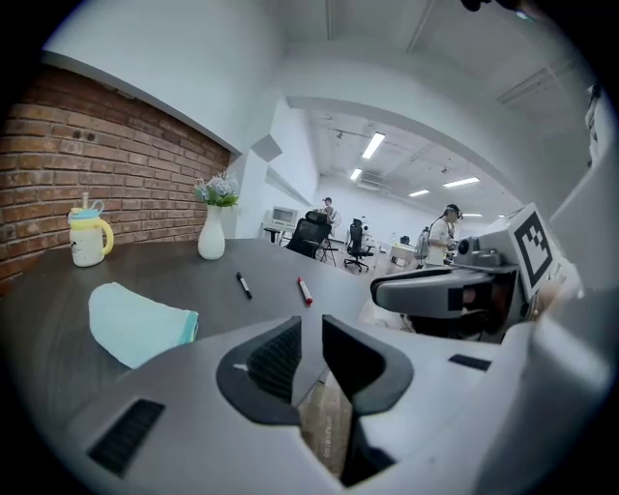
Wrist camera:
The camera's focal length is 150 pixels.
Operator: The surface at <212, 139> or the surface at <313, 272>, which one's closer?
[1] the surface at <212, 139>
[2] the surface at <313, 272>
Robot: [2]
Operator: Camera-to-surface at <376, 301> range?
[1] 6.3 centimeters
[2] 12.7 centimeters
Robot: [2]
Operator: Distance, the surface at <316, 122> to the surface at <304, 157>?
[1] 84.8 centimeters
[2] 49.4 centimeters
Robot: [1]
Operator: Please tell me whether the surface at <316, 122> or the surface at <316, 295> is farther from the camera.
[1] the surface at <316, 295>
[2] the surface at <316, 122>
Robot: [2]
Operator: Give the depth of the surface at <414, 173> relative to the camera.
[1] 587.0 centimeters
[2] 374.9 centimeters
Robot: [2]
Operator: Range to the surface at <304, 157>?
[1] 162.5 centimeters
[2] 310.0 centimeters
Robot: [2]
Operator: How far apart, point to point, are the surface at <376, 301> and the surface at <212, 139>?
[1] 64.8 centimeters
[2] 29.5 centimeters
[3] 13.4 centimeters
[4] 142.5 centimeters
Robot: [4]
